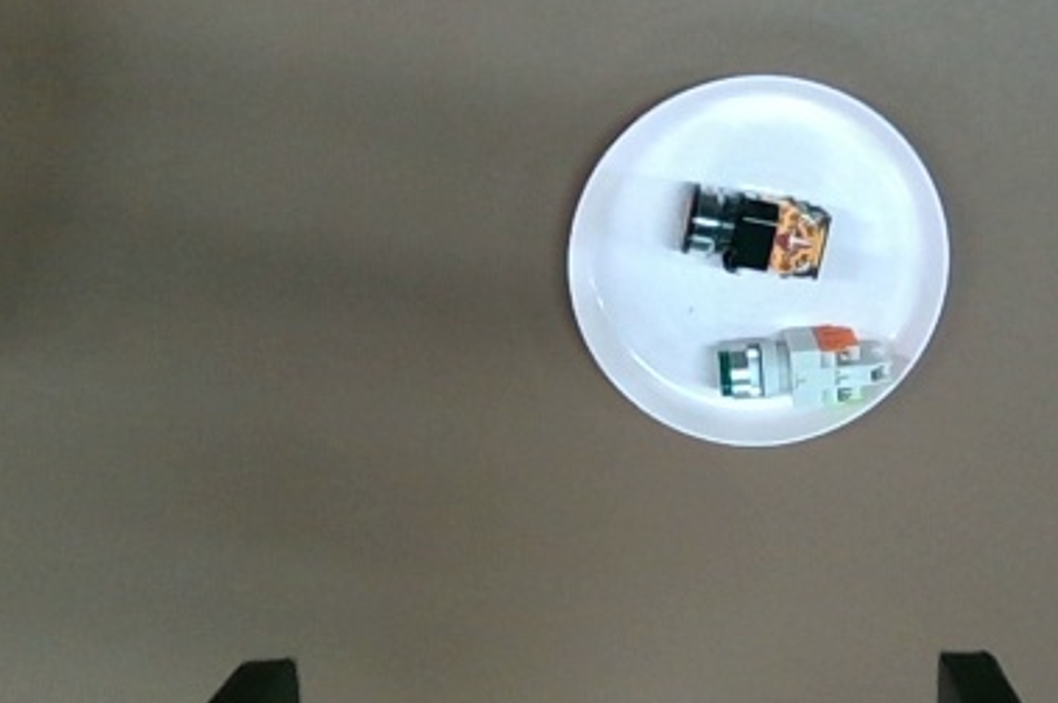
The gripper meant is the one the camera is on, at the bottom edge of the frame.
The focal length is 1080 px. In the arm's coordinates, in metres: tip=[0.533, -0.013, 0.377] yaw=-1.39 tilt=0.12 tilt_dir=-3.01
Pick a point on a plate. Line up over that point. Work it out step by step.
Plate: at (657, 308)
Going straight down, the gripper lands at: (664, 223)
Gap right in the picture ~ -0.004 m
Gap up in the picture ~ -0.044 m
Picture right, in the arm's axes = (cos(yaw), sin(yaw)) = (cos(-1.39), sin(-1.39)) = (0.180, -0.984)
Picture up, in the arm's axes = (-sin(yaw), cos(yaw)) = (0.984, 0.180)
Move = gap right * picture right + gap up * picture up = -0.004 * (0.180, -0.984) + (-0.044) * (0.984, 0.180) = (-0.044, -0.004) m
New position = tip + move = (0.533, -0.013) + (-0.044, -0.004) = (0.489, -0.017) m
Length of the move = sqrt((-0.044)**2 + (-0.004)**2) = 0.044 m
Lined up before moving (within 0.02 m)? 0.044 >= 0.02, so no
